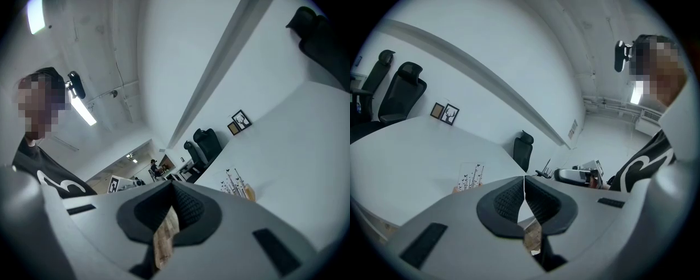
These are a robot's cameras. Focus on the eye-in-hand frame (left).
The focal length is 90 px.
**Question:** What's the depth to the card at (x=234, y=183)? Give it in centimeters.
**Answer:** 20.9

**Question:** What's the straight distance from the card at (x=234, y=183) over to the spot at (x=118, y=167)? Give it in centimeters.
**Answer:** 531.4

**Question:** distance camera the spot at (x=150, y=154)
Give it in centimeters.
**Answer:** 479.9

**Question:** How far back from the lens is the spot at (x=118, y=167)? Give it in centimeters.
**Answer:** 413.9

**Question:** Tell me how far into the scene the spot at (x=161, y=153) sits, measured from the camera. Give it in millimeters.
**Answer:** 3507

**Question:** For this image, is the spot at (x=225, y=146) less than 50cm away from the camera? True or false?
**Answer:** False

